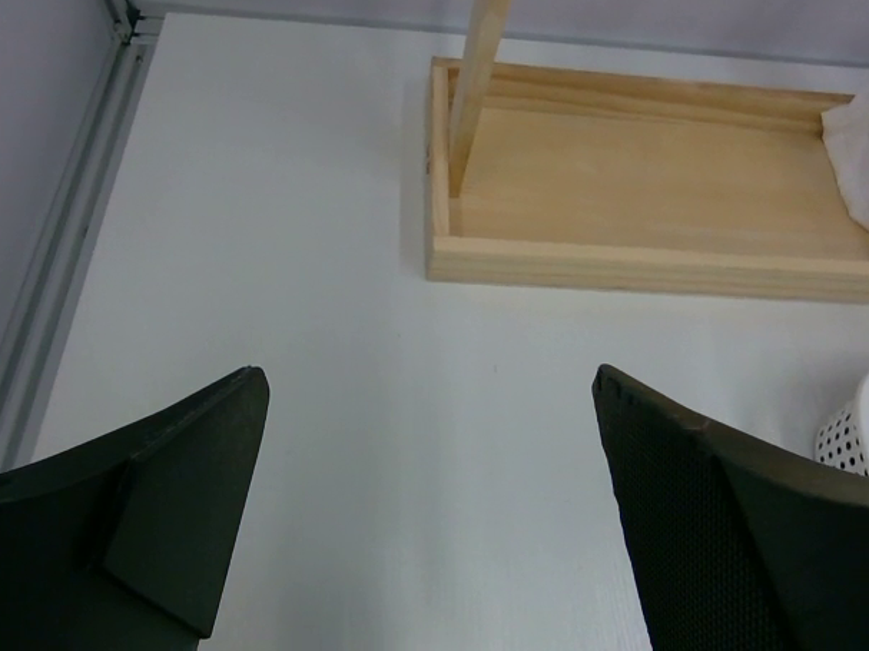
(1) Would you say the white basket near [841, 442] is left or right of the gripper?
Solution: right
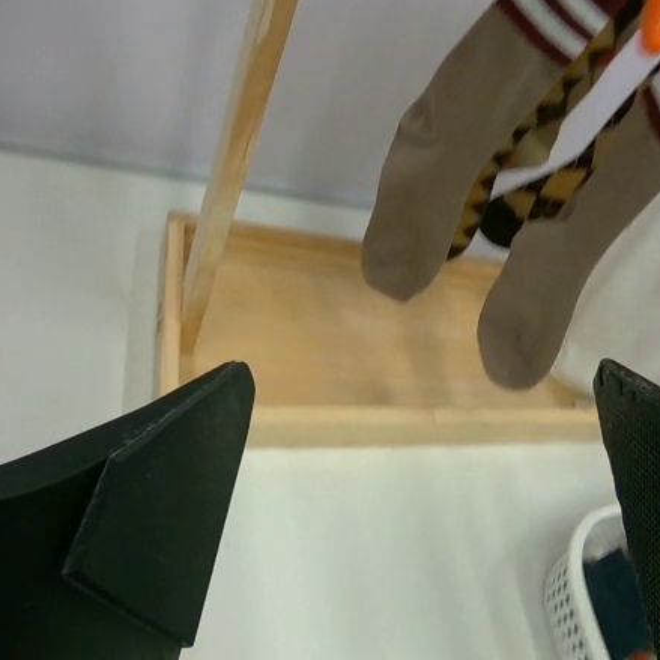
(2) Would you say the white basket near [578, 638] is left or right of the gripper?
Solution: right
